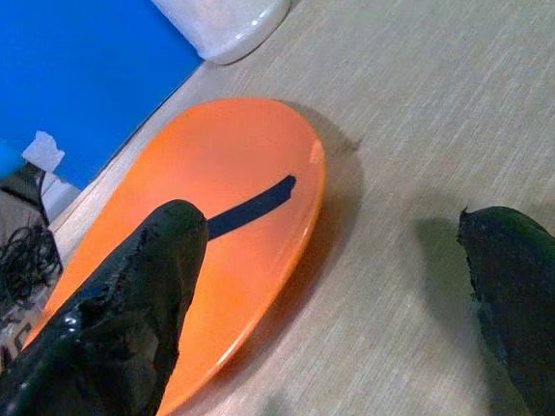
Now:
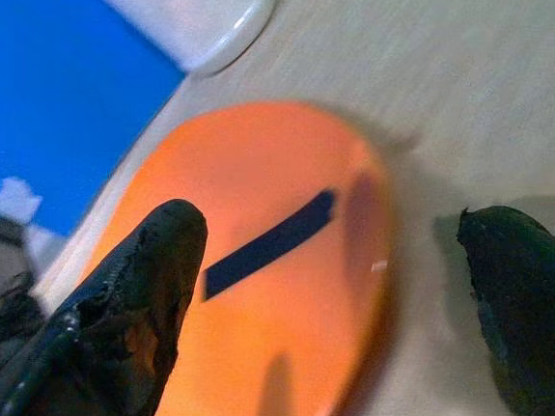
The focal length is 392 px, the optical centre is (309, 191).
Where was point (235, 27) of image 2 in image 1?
[250, 26]
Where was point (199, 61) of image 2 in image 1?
[216, 51]
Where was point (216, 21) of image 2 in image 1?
[233, 20]
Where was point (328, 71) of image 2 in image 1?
[313, 80]
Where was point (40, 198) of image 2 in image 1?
[62, 153]
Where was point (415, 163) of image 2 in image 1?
[352, 163]
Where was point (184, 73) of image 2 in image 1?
[203, 60]
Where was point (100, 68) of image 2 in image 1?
[130, 45]
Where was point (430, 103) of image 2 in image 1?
[375, 119]
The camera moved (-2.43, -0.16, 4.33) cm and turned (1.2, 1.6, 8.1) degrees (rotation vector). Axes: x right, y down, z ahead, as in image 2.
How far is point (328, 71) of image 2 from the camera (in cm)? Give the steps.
In image 1: (313, 80)
Lens distortion: small
Corrected for the turn = (313, 80) rotated by (-1.2, -1.6, -8.1) degrees = (287, 90)
Parallax in x = 287 − 328 = -41 px
Pixels from centre = 287 − 309 = -22 px
Depth = (focal length × move right − pixels from centre × move ahead) ÷ parallax = (392 × (-2.43) − (-22) × 4.33) ÷ (-41) = (-952.56 − (-95.26)) ÷ (-41) = -857.3 ÷ (-41) = 20.9 cm
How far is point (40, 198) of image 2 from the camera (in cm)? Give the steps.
In image 1: (62, 153)
Lens distortion: small
Corrected for the turn = (62, 153) rotated by (-1.2, -1.6, -8.1) degrees = (44, 197)
Parallax in x = 44 − 40 = 4 px, too small to triangulate
Depth by eye ≈ 34.6 cm
